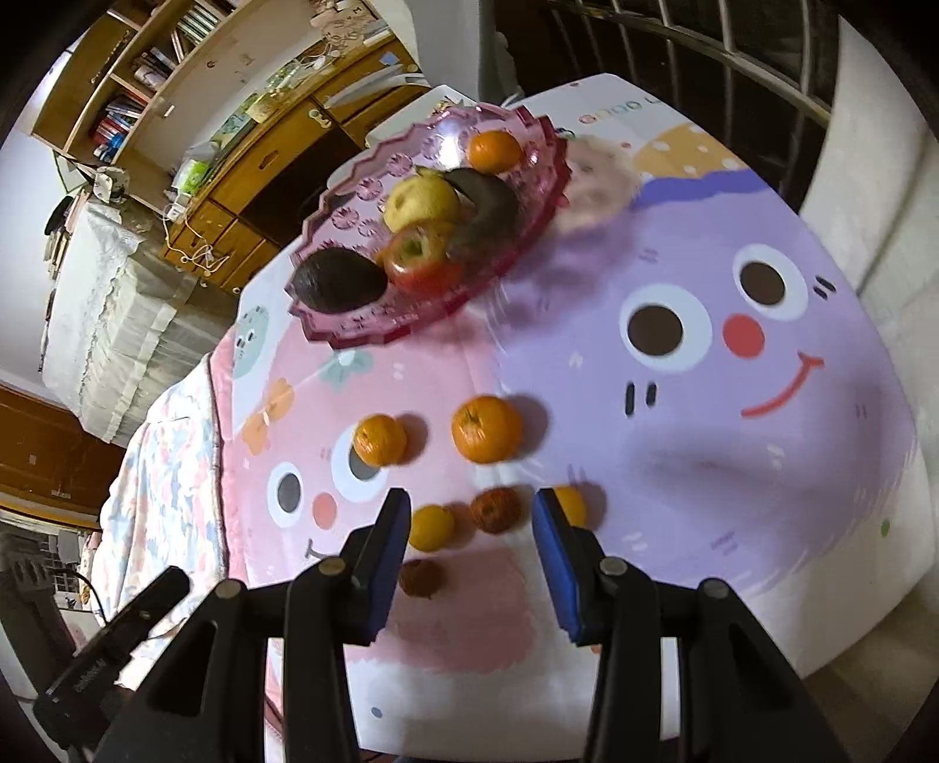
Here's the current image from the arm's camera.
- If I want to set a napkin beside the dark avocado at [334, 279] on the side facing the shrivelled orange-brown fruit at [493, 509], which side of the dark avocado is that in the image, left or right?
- right
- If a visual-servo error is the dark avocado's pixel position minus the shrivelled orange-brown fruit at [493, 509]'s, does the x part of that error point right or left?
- left
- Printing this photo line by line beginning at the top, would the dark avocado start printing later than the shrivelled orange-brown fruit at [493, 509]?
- no
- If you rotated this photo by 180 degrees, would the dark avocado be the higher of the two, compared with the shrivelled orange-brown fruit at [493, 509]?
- no
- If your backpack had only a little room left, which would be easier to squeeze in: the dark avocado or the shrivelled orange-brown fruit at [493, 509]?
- the shrivelled orange-brown fruit
